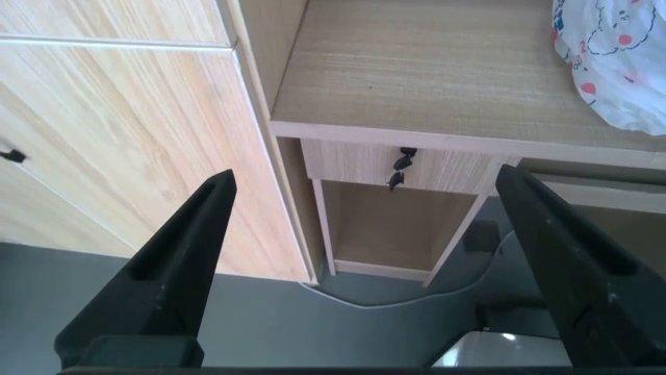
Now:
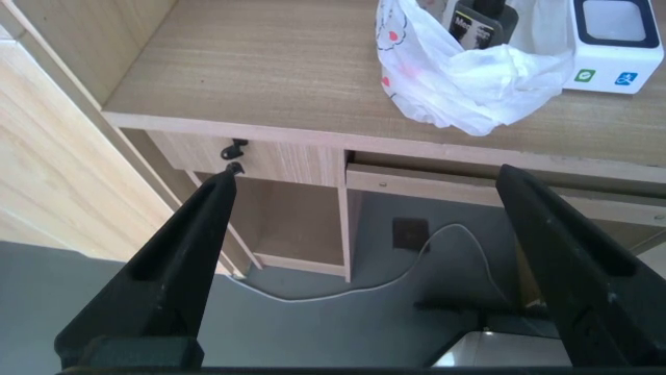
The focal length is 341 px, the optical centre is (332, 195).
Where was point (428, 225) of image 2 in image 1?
[498, 228]
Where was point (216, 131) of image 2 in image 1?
[396, 141]
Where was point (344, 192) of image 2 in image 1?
[484, 199]
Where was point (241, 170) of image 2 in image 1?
[402, 180]
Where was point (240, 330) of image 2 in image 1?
[321, 339]
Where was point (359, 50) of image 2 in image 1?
[524, 54]
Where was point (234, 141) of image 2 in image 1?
[402, 149]
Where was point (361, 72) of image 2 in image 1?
[537, 77]
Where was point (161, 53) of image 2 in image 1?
[313, 58]
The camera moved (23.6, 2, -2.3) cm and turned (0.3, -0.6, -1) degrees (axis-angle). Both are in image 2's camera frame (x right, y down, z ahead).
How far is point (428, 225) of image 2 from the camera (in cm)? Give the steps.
Match in image 1: (498, 228)
Lens distortion: small
Without the rotation = (498, 228) rotated by (-0.3, 0.6, 1) degrees = (502, 233)
Shift in x = 502 − 428 = 74 px
Pixels from centre = 502 − 332 = 170 px
Depth = (focal length × move right − pixels from centre × move ahead) ÷ shift = (341 × 23.6 − 170 × (-2.3)) ÷ 74 = (8047.6 − (-391)) ÷ 74 = 8438.6 ÷ 74 = 114.0 cm
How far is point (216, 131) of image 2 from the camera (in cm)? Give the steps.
Match in image 1: (396, 141)
Lens distortion: small
Without the rotation = (396, 141) rotated by (-0.3, 0.6, 1) degrees = (401, 144)
Shift in x = 401 − 216 = 185 px
Pixels from centre = 401 − 332 = 69 px
Depth = (focal length × move right − pixels from centre × move ahead) ÷ shift = (341 × 23.6 − 69 × (-2.3)) ÷ 185 = (8047.6 − (-158.7)) ÷ 185 = 8206.3 ÷ 185 = 44.4 cm
